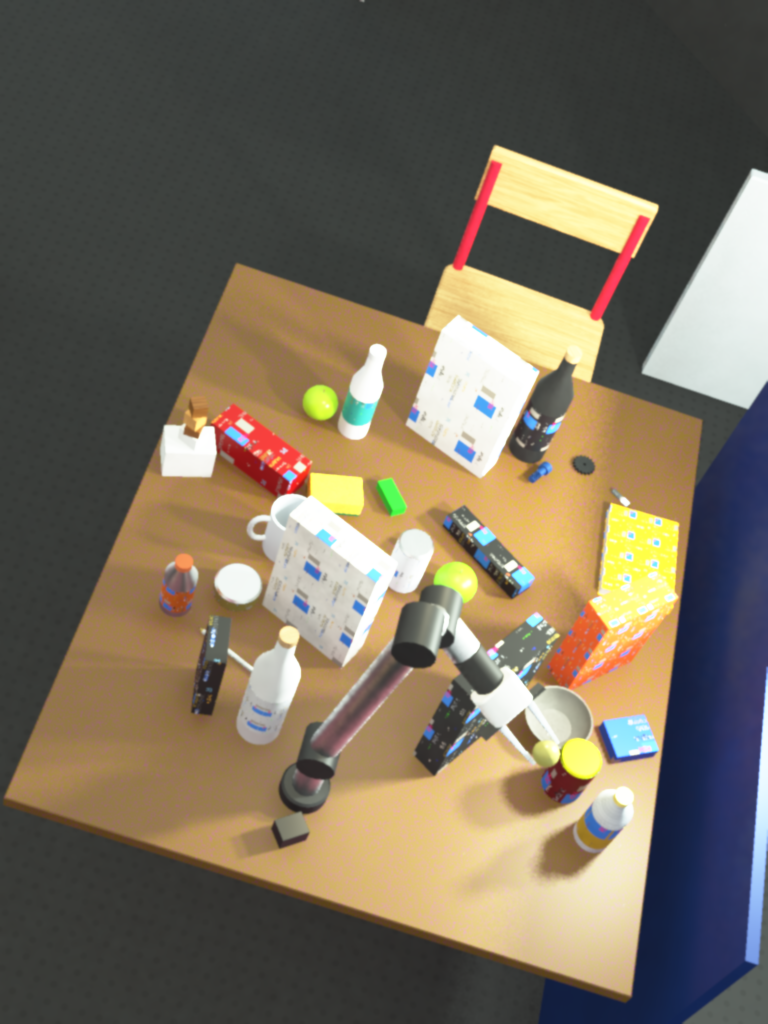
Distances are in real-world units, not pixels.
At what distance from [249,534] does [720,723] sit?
35.82 inches

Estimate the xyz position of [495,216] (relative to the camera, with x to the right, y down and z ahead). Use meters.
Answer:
(0.354, -0.938, 4.665)

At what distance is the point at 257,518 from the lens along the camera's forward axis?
2637 millimetres

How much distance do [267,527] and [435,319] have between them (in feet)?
3.90

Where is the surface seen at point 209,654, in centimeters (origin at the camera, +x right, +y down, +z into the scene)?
(-27.9, 22.8, 234.7)

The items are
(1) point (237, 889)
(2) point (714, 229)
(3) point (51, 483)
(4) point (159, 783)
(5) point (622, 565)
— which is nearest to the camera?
(4) point (159, 783)

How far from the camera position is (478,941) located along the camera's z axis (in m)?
2.36

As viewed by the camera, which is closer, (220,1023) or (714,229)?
(220,1023)

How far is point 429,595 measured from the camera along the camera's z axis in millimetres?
2093

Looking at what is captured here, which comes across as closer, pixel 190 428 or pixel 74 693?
pixel 74 693

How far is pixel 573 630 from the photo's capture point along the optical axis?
2588 millimetres

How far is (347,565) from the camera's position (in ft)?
7.87

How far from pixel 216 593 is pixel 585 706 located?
0.69 metres

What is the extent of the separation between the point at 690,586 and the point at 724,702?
514 millimetres

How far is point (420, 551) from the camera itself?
2.63 meters

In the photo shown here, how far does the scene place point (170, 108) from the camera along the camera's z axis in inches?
181.50

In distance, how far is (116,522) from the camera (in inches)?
144.63
